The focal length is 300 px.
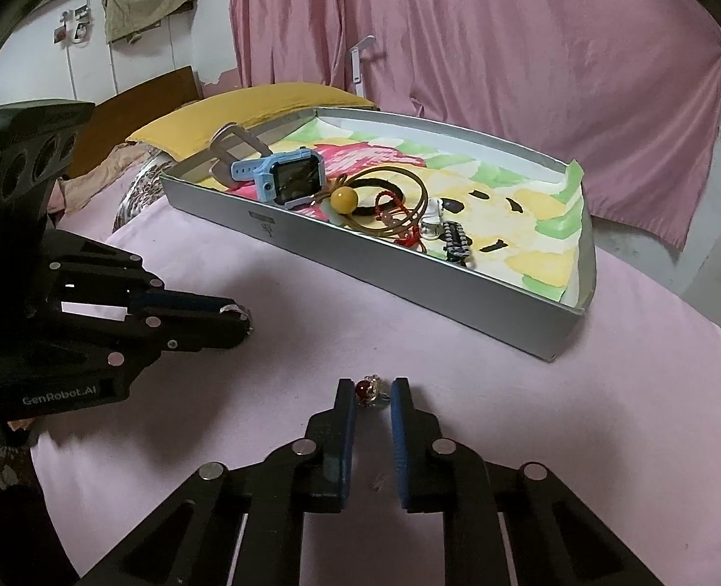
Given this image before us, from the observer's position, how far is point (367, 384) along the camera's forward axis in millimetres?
121

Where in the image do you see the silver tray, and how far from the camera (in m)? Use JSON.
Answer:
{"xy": [366, 270], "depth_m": 0.159}

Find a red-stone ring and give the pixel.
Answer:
[372,391]

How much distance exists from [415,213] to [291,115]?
0.896 ft

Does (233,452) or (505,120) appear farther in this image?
(505,120)

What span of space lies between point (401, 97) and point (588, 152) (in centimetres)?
82.9

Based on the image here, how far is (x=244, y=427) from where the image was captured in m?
0.115

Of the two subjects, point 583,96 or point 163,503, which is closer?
point 163,503

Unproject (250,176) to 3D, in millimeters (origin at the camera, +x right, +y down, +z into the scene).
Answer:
(-99, -106, 246)

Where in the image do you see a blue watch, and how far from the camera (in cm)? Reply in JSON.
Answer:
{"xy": [287, 176], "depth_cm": 20.2}

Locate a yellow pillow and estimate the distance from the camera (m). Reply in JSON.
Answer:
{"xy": [248, 107], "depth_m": 0.556}

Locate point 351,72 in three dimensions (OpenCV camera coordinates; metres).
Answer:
(-0.050, -1.049, 1.158)

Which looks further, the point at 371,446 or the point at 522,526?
the point at 371,446

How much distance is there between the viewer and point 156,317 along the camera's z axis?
10.9 cm

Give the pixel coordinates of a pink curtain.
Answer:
(513, 53)

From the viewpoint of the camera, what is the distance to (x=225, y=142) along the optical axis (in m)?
0.287

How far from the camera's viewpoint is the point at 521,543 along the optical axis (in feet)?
0.144

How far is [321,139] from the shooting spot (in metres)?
0.348

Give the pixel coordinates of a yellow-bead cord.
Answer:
(343, 198)

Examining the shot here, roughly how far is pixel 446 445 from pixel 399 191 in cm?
19.8

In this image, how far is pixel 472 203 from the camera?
0.226 meters

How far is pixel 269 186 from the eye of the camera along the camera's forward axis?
0.200 m
